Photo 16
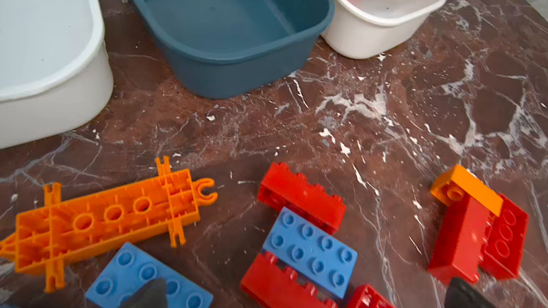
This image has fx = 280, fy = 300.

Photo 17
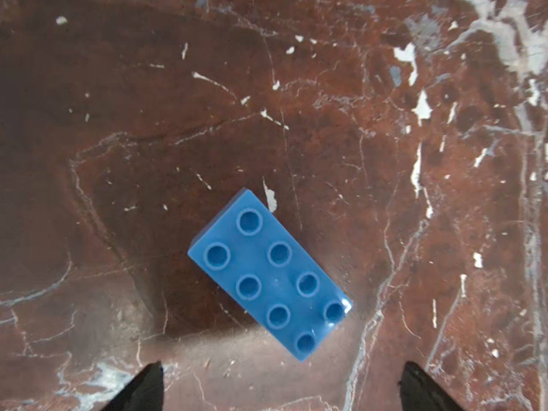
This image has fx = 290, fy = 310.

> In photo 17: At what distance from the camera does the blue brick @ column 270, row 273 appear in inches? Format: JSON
{"result_in": 4.4}
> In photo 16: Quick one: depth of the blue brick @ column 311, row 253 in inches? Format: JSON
{"result_in": 7.8}
